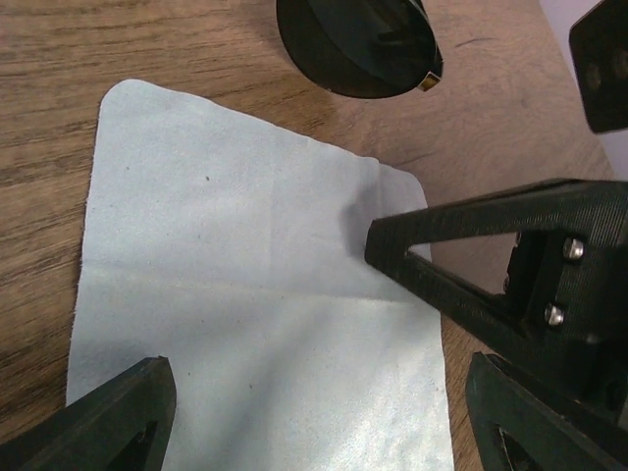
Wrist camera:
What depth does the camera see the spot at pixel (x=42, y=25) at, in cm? Around 10.3 cm.
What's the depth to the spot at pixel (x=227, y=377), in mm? The depth is 110 mm.
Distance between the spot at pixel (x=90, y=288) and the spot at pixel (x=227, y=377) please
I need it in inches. The distance is about 1.7 in.
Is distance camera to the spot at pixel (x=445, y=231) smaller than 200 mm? yes
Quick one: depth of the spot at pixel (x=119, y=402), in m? I'd estimate 0.071 m.
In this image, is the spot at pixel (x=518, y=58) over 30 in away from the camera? no
